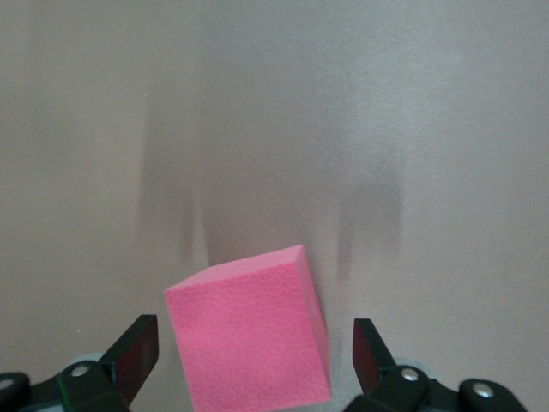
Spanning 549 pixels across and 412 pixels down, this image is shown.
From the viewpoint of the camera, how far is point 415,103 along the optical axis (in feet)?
0.623

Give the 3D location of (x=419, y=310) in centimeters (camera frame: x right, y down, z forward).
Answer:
(8.1, 5.7, 18.9)

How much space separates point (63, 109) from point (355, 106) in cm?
19.0

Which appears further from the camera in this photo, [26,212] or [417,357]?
[26,212]

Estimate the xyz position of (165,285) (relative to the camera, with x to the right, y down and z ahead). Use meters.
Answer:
(-0.070, 0.048, 0.208)

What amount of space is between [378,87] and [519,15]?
0.275 feet

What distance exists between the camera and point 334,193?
0.195 meters

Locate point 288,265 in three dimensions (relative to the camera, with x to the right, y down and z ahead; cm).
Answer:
(0.5, 2.3, 13.9)

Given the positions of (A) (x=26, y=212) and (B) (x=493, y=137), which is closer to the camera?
(B) (x=493, y=137)

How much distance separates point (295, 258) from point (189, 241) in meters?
0.089

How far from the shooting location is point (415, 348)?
18.9cm

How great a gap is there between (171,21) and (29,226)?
0.541ft

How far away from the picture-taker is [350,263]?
0.636ft

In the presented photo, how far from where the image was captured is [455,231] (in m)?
0.186

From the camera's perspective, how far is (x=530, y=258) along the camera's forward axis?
181 millimetres

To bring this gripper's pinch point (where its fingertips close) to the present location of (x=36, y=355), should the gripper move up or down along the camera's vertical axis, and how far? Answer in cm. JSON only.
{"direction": "down", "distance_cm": 3.5}

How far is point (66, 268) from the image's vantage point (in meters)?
0.218

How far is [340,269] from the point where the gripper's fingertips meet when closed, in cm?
6.3

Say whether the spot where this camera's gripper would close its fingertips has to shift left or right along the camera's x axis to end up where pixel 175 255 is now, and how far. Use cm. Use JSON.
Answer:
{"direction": "left", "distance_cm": 5.3}

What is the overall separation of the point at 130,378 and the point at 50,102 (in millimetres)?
192

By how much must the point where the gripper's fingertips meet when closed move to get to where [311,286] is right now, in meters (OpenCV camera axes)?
(0.029, -0.020, 0.019)

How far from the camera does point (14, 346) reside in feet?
0.729

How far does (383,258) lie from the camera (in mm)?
191

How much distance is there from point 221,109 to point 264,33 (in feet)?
0.173

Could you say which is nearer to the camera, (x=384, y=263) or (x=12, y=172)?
(x=384, y=263)
